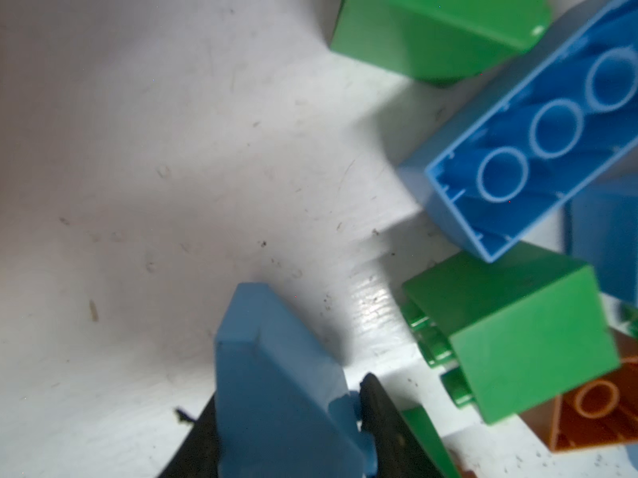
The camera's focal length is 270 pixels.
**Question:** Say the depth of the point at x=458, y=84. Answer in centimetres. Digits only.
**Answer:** 8.7

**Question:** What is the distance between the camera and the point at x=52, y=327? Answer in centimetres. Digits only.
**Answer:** 9.4

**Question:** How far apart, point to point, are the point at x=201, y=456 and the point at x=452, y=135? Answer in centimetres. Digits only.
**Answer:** 9.6

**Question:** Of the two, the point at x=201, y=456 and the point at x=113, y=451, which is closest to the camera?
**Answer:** point at x=201, y=456

